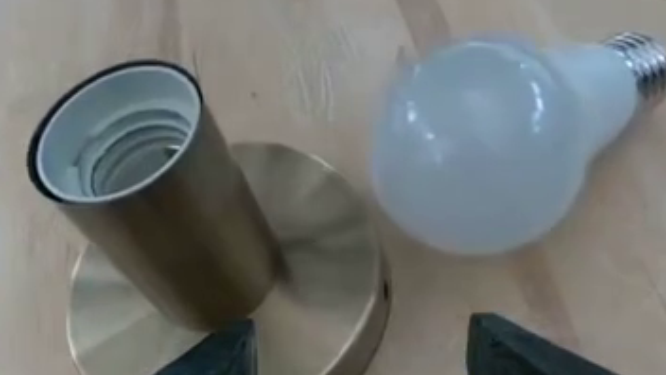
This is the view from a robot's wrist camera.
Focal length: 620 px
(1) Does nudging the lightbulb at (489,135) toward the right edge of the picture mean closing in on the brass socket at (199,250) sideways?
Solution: no
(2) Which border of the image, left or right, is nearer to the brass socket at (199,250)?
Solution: left
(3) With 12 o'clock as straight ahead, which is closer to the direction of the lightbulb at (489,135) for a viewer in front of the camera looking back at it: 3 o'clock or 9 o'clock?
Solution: 9 o'clock
